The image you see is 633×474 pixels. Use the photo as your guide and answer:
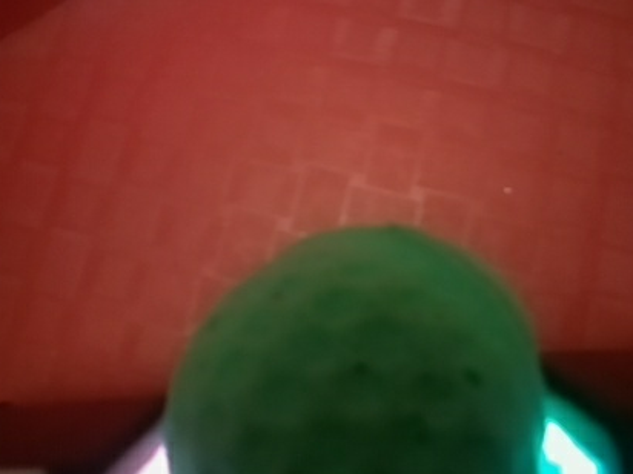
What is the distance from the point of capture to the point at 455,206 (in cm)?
9.4

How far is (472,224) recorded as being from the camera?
94 mm

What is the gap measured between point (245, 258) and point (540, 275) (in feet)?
0.180

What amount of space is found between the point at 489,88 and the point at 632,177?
0.032 meters

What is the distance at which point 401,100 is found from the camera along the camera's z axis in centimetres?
9.8

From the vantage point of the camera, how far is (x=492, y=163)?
9.5cm

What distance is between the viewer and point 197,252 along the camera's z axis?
9.7 cm

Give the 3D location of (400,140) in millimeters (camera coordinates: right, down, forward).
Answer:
(16, -19, 97)

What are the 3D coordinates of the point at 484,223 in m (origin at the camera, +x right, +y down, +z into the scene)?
(0.031, -0.003, 0.093)

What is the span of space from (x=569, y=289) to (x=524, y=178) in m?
0.022

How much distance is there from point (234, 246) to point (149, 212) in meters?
0.018

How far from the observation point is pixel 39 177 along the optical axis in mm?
102

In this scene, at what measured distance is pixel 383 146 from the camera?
97 millimetres

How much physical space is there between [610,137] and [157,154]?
0.291 ft

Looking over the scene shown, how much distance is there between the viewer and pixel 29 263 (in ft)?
0.328

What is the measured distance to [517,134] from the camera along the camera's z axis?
9.5cm

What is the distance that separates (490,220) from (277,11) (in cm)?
6.0

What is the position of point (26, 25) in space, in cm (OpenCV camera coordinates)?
(-6.2, -4.5, 10.7)
